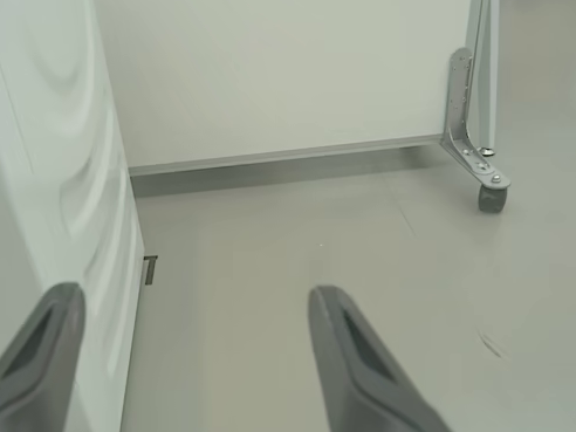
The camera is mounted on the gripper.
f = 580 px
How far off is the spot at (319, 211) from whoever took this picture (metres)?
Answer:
About 1.092 metres
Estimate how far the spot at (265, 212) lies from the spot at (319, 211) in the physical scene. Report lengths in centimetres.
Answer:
About 9.8 centimetres
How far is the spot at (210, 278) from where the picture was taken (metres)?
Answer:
About 0.920 metres
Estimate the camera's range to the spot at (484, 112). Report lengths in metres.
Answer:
About 1.164 metres
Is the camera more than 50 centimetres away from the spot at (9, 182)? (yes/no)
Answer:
No
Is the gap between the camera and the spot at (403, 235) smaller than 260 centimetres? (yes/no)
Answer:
Yes
